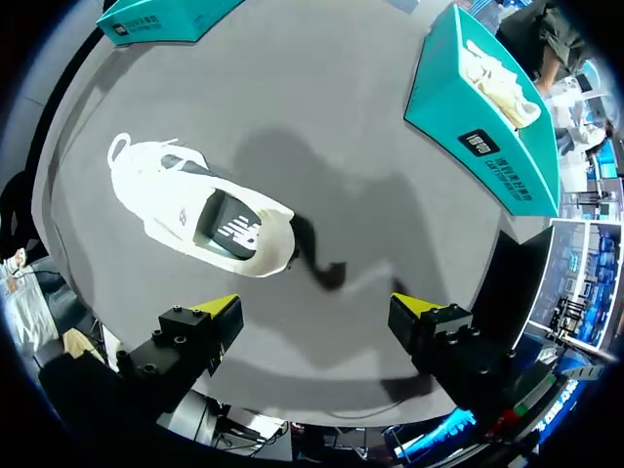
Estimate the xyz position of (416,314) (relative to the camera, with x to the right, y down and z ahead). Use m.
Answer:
(0.047, 0.037, 0.081)

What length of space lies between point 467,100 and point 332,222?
243 millimetres

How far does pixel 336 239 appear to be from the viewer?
0.903 feet

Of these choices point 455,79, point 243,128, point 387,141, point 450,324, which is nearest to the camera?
point 450,324

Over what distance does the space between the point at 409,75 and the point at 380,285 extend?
37.1cm

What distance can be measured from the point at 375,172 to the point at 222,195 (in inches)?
8.02

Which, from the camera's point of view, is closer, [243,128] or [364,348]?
[243,128]

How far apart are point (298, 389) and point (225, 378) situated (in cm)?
13.2

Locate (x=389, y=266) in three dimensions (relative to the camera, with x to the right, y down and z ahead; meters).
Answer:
(0.113, 0.048, 0.287)

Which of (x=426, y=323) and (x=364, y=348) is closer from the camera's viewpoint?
(x=426, y=323)

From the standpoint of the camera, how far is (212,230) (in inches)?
8.62

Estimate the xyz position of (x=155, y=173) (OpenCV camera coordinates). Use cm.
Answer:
(-16.1, -6.0, 16.1)

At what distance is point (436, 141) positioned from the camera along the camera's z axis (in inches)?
10.82

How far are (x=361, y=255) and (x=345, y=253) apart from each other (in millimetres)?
24

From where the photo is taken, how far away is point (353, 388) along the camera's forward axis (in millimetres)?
305

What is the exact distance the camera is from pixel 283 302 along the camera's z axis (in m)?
0.276

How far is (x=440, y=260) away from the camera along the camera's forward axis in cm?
29.7

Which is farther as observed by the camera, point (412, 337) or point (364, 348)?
point (364, 348)

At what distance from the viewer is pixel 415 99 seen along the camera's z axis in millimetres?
241

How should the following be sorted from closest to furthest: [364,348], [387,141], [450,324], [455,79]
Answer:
[450,324] < [455,79] < [387,141] < [364,348]

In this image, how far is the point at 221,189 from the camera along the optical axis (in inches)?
6.79

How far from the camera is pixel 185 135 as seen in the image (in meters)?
0.238

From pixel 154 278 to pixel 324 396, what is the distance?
14.13 inches
